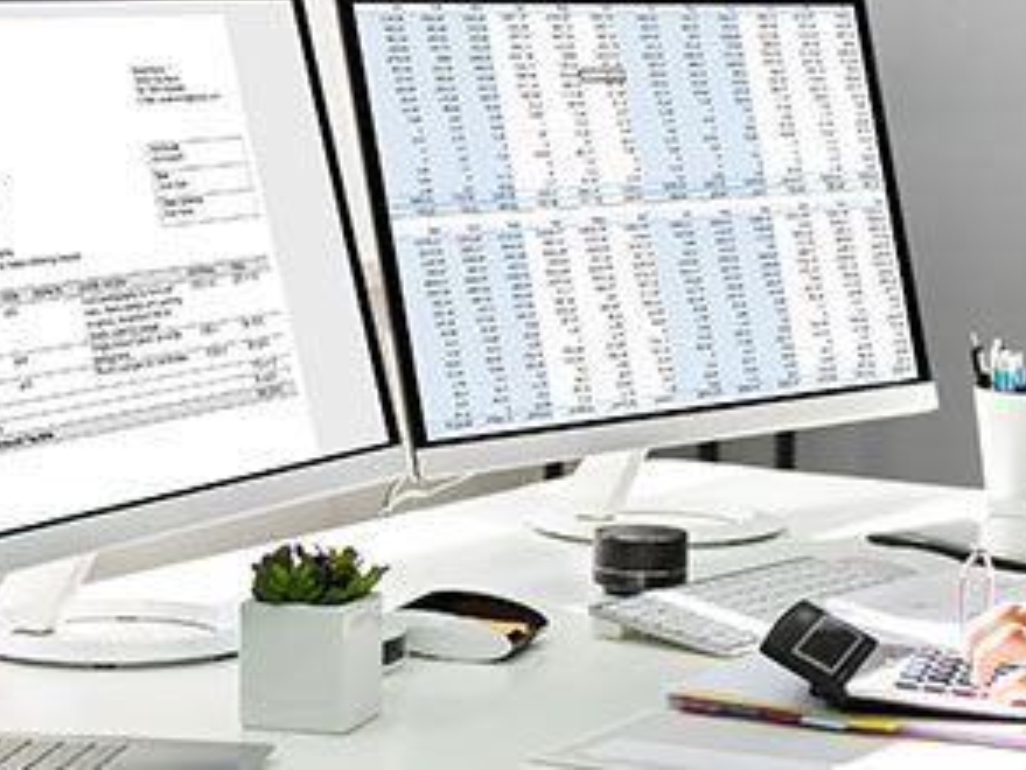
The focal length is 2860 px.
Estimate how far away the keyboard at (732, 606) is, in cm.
203.7
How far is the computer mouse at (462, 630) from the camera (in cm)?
189.7
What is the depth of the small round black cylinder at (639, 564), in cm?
212.1
